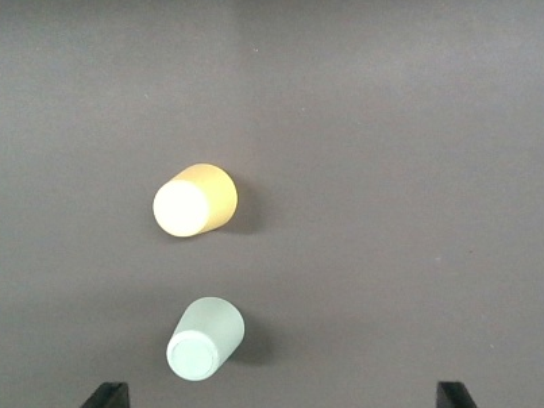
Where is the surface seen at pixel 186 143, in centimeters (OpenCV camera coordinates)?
(-9.5, -6.8, 60.0)

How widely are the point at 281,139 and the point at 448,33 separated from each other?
0.694ft

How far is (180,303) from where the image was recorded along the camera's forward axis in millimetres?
633

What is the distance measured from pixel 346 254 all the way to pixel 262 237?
0.10m

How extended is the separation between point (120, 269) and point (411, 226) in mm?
346

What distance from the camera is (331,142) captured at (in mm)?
579

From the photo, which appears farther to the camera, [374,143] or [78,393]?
[78,393]

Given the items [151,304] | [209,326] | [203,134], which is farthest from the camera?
[151,304]

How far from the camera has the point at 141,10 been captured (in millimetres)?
584

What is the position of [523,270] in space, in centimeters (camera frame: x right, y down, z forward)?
(28.5, 7.6, 57.2)

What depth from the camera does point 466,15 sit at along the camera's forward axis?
1.771 feet

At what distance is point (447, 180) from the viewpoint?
56.8 cm

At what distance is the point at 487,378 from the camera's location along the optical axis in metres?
0.60

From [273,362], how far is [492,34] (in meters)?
0.45

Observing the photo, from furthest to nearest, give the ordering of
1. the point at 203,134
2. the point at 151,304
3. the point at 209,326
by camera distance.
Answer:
the point at 151,304 > the point at 203,134 > the point at 209,326

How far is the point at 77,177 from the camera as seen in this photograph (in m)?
0.62

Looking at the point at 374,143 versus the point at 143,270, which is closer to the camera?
the point at 374,143

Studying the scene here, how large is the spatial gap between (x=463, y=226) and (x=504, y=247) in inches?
2.07

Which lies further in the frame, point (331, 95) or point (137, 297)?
point (137, 297)

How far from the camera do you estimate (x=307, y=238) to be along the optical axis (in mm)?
599

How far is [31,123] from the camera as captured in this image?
0.62 meters

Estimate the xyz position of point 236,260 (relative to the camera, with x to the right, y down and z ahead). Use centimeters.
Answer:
(-4.0, 6.6, 61.5)

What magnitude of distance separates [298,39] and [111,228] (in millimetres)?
307
